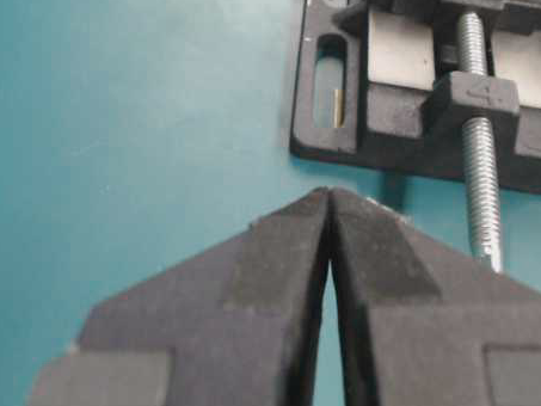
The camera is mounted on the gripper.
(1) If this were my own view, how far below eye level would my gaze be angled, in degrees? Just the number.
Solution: 53
